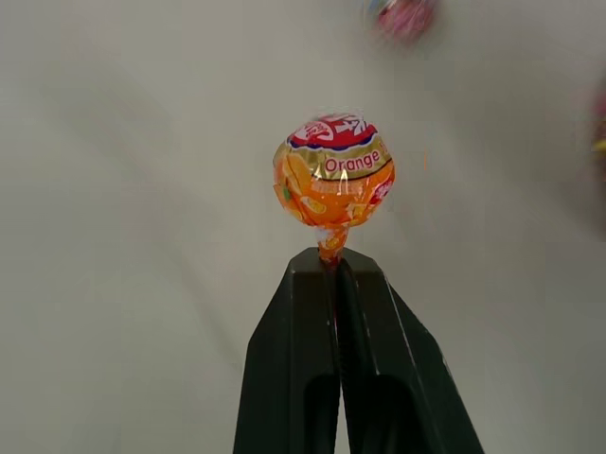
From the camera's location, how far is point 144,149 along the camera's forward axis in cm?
12.7

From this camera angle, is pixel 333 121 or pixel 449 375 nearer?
pixel 449 375

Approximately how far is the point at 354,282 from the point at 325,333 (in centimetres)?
1.8

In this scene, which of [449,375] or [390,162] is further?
[390,162]

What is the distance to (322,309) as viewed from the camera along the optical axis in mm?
71

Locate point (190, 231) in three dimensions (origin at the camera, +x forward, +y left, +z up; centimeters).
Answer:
(12.7, 3.7, -0.1)

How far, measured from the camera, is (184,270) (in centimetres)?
12.6

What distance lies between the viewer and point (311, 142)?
8.3 centimetres

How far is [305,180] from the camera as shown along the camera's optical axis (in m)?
0.08

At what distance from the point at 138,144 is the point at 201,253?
1.69 inches

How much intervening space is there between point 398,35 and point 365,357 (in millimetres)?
130

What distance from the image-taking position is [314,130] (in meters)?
0.08

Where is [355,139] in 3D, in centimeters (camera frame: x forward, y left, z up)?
(8.2, -1.3, 2.0)

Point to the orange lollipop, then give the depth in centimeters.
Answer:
(333, 183), 7.9 centimeters

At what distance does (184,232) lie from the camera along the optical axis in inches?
5.00

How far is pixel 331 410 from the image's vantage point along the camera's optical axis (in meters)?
0.06

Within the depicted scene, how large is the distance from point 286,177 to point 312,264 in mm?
21
